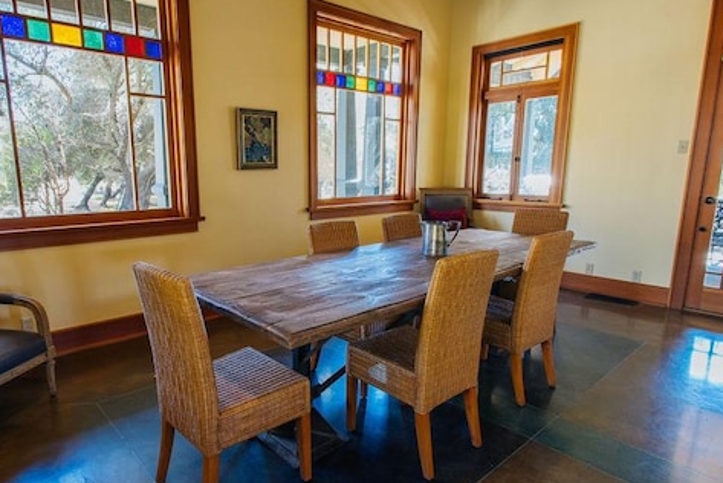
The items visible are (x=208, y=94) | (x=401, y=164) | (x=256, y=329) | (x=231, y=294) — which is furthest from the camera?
(x=401, y=164)

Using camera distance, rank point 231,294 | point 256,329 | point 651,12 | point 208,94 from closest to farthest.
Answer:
1. point 256,329
2. point 231,294
3. point 208,94
4. point 651,12

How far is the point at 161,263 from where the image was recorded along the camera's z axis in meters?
3.35

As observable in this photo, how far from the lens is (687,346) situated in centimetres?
351

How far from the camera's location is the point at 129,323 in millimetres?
3221

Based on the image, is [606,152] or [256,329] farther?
[606,152]

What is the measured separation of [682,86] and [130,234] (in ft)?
15.4

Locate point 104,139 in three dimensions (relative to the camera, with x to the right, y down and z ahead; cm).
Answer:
(-182, -72, 306)

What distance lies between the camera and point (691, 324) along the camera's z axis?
398 cm

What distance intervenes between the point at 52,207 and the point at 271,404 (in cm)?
227

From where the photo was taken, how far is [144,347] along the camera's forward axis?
3100 millimetres

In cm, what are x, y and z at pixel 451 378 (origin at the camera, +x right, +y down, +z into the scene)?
(38, 59, 198)

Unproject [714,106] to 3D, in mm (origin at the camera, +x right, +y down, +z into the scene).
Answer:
(2870, -1103, 4088)

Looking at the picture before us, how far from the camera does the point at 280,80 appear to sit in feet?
12.9

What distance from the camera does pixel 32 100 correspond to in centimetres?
269

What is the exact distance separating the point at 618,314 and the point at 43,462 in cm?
433

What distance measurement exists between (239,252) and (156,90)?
1.41 m

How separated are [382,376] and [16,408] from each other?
77.5 inches

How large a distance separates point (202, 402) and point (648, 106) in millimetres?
4600

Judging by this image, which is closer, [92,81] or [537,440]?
[537,440]

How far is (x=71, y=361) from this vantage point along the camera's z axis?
2821 millimetres

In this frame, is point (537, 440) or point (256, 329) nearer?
point (256, 329)

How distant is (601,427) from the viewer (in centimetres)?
240
